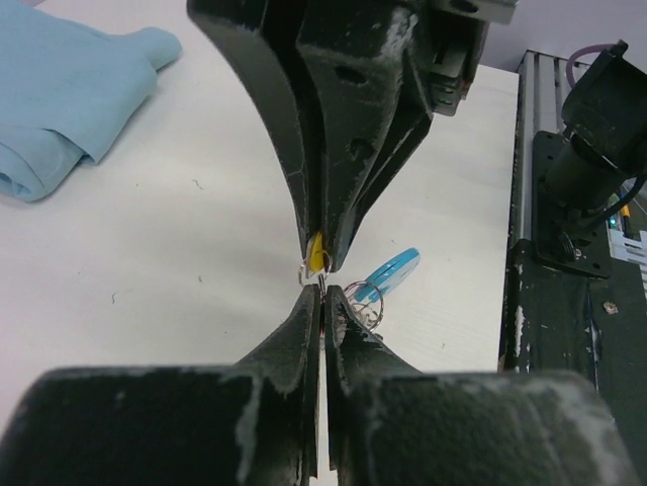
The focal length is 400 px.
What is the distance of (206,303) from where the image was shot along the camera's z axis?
0.318 m

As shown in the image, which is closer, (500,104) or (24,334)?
(24,334)

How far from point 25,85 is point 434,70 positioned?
0.456 meters

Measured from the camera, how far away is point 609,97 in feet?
1.007

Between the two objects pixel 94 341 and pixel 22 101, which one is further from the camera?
pixel 22 101

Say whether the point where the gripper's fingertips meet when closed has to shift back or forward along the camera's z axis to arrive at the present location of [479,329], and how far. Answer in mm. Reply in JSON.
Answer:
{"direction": "forward", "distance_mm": 174}

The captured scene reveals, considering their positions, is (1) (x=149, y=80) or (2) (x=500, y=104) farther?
(2) (x=500, y=104)

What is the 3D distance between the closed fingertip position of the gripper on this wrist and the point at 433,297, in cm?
21.1

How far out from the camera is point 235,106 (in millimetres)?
469

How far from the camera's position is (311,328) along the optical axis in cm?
10.0

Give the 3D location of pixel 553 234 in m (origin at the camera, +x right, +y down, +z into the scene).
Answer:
(0.214, -0.007, 0.375)

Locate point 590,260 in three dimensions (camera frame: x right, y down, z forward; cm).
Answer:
(24.1, 1.7, 36.0)

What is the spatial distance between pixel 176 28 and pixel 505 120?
0.478 m

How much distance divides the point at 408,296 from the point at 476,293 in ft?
0.201

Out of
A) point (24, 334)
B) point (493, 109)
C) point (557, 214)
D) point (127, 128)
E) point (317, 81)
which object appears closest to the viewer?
point (317, 81)

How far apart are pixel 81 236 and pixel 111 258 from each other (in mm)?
39

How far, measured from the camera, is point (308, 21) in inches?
3.12

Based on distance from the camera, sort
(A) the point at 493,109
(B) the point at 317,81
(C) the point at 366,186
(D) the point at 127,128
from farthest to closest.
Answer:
(A) the point at 493,109 → (D) the point at 127,128 → (C) the point at 366,186 → (B) the point at 317,81

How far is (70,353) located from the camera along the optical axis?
286 mm

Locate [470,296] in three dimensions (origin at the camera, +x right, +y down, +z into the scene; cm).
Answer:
(12.2, 4.7, 34.1)

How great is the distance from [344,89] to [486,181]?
37.8 centimetres

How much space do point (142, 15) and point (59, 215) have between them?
38.9 centimetres

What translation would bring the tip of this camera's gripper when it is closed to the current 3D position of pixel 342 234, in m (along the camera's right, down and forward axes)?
(0.007, -0.022, 0.007)

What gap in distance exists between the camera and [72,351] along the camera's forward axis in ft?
0.941

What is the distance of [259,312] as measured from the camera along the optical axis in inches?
12.47

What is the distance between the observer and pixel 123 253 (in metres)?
0.339

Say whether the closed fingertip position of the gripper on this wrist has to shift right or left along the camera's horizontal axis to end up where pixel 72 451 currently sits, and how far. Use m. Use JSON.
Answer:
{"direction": "left", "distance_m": 0.017}
